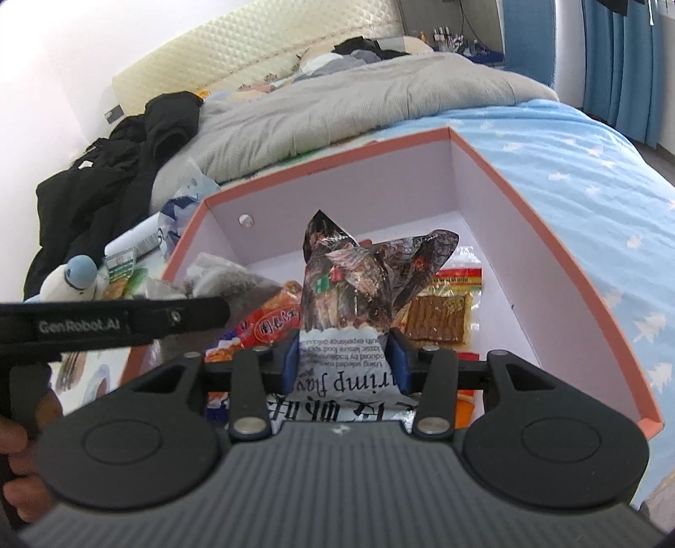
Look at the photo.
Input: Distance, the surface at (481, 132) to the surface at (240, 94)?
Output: 883mm
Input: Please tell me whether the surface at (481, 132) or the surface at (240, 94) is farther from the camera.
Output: The surface at (240, 94)
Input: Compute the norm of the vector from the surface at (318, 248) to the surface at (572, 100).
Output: 2230mm
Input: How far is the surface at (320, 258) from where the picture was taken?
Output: 135mm
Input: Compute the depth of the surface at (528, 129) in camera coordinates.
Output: 475mm
